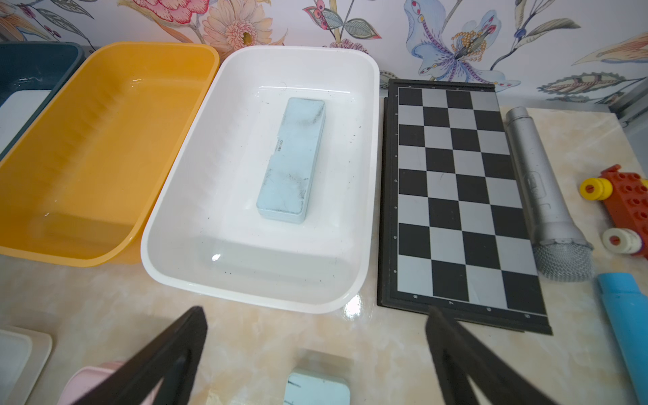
What's the depth to the folded chessboard @ [456, 193] (cm)? -> 28.4
Which lies at a shorter distance from the camera: pixel [104, 151] or the white box @ [196, 195]? -> white box @ [196, 195]
the silver microphone @ [540, 181] further than 60 centimeters from cam
Write 1 for yes and 0 for no. -> 0
Pixel [442, 360] — depth (cm)? -> 8.6
In terms of distance to the camera, which is greater: pixel [277, 129] or pixel [216, 263]? -> pixel [277, 129]
Find out if pixel [182, 140] is farther than 54 centimeters from the camera
Write 1 for yes and 0 for no. -> 0
